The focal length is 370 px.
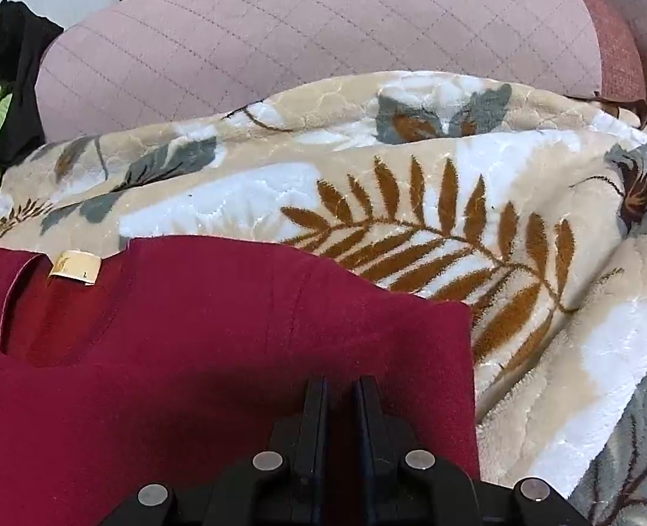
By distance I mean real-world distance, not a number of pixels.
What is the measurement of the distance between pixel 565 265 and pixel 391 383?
9.7cm

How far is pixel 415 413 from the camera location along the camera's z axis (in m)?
0.100

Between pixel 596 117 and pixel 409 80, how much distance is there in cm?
17.7

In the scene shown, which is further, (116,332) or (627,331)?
(116,332)

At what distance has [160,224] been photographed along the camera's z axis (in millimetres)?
203

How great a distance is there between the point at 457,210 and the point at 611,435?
0.135m

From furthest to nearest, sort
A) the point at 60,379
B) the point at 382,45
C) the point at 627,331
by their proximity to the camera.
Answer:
1. the point at 382,45
2. the point at 60,379
3. the point at 627,331

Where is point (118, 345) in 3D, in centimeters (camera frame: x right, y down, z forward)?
(-9.6, 3.6, 15.1)

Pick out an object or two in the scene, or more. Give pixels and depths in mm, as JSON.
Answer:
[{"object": "tan neck label", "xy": [75, 267], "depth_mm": 186}, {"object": "pink quilted bolster", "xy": [320, 26], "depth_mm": 277}]

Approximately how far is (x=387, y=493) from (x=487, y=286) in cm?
9.8

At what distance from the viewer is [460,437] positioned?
0.090m

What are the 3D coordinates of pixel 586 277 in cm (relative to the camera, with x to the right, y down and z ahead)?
(11.4, 0.4, 13.2)

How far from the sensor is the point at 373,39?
10.86 inches

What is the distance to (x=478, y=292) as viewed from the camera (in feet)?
0.457

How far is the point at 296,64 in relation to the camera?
28.9 centimetres

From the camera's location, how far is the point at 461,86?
0.879 feet

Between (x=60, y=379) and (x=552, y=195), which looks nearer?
(x=60, y=379)

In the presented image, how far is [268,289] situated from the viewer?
6.05 inches
